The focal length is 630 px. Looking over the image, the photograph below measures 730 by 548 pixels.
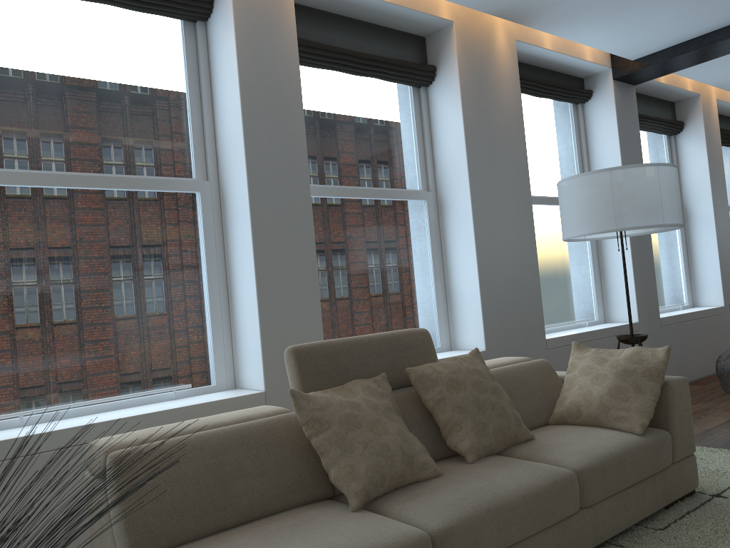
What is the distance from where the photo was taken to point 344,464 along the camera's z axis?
224cm

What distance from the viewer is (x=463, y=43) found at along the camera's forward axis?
14.8 ft

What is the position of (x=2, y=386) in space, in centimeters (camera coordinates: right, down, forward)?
(-163, 50, 284)

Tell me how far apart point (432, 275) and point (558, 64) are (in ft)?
7.89

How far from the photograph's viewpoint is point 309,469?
91.9 inches

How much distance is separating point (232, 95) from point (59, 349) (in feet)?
5.14

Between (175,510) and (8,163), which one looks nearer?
(175,510)

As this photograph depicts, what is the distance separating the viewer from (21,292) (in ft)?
9.59

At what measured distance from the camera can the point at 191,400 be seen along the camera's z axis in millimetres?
3190

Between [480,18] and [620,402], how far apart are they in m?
3.02

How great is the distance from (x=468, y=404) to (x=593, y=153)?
4031 millimetres

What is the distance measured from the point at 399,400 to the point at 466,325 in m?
1.85

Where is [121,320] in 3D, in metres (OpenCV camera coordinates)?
(-1.23, 0.23, 3.19)

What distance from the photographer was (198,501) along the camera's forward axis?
206 cm

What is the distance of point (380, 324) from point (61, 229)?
2.05 metres

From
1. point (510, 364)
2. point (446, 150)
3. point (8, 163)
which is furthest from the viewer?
point (446, 150)

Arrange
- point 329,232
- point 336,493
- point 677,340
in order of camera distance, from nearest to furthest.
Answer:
1. point 336,493
2. point 329,232
3. point 677,340

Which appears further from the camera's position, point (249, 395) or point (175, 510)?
point (249, 395)

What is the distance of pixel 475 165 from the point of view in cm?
448

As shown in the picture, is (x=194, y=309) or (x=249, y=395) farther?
(x=194, y=309)

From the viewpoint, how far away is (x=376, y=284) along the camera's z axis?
4.25 metres

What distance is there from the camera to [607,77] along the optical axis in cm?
582

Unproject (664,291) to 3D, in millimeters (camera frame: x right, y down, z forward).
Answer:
(3189, 186, 6725)
